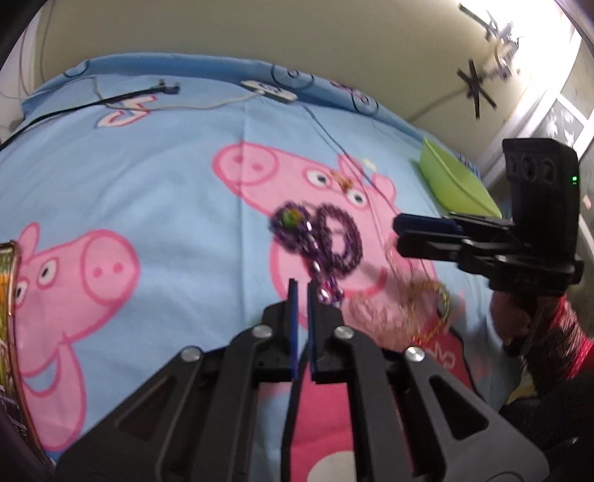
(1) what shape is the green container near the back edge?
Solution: it's a rounded bowl shape with an open top.
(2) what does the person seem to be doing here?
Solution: they seem to be using hand-held grippers to pick up or sort beaded jewellery.
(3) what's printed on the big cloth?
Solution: it has pink cartoon pigs printed on it.
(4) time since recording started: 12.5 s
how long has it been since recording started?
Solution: it's been 12.5 seconds since recording started.
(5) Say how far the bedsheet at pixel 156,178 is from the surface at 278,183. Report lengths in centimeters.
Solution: 10.6 cm
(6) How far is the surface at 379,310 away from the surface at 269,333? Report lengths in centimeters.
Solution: 10.8 cm
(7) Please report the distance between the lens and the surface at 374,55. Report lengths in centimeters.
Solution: 33.3 cm
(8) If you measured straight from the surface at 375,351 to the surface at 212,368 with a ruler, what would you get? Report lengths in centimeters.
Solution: 5.5 cm
